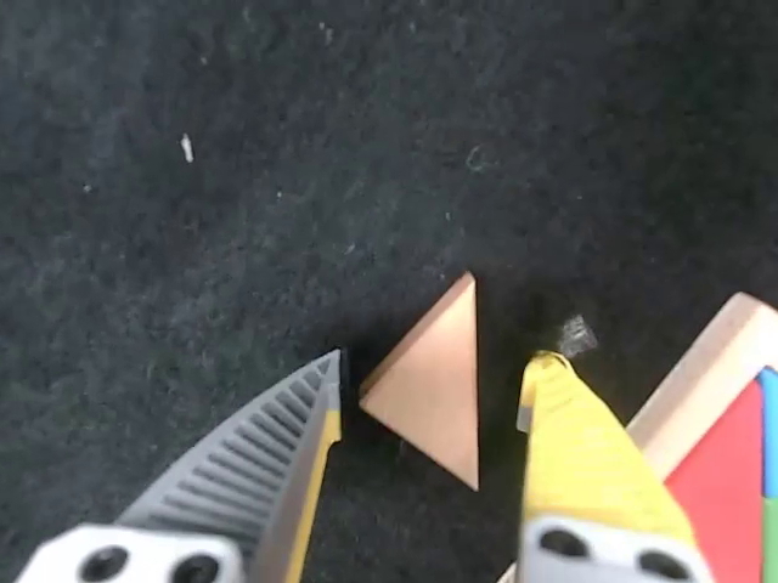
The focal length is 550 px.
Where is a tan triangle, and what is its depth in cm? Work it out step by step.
Pixel: (432, 394)
Edges: (362, 383), (477, 381)
Apparent size = √((477 - 362)² + (383 - 381)²) = 115 px
True size ≈ 2.5 cm
Distance = focal length × true size / apparent size = 550 × 2.5 / 115 = 12.0 cm
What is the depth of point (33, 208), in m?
0.103
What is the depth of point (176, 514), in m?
0.081
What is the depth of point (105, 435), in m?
0.120
